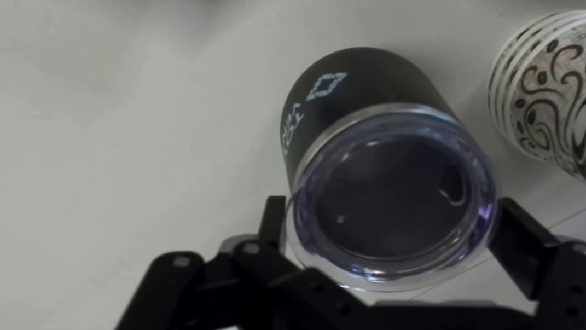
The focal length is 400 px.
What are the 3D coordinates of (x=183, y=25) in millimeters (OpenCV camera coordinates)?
(-62, -78, 230)

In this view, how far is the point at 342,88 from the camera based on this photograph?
0.17 metres

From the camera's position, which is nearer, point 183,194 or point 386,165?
point 386,165

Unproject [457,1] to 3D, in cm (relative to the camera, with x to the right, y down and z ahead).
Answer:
(9.4, -9.4, 22.8)

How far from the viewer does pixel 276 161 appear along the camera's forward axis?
0.27m

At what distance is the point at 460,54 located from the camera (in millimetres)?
243

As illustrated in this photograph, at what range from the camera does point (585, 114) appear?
177 millimetres

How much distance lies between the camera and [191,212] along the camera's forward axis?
0.29 metres

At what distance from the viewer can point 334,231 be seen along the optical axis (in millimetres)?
165

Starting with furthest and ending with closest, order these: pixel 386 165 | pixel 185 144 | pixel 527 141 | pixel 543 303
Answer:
pixel 185 144
pixel 527 141
pixel 386 165
pixel 543 303

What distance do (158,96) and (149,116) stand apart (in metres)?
0.02

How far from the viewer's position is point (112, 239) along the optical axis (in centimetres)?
30.2

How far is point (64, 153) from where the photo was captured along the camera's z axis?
0.27 m

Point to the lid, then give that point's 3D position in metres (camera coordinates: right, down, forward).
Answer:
(390, 199), at (0.040, 0.014, 0.161)

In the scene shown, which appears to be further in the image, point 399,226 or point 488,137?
point 488,137

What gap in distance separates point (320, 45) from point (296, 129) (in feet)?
0.27

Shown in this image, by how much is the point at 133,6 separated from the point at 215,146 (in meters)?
0.09
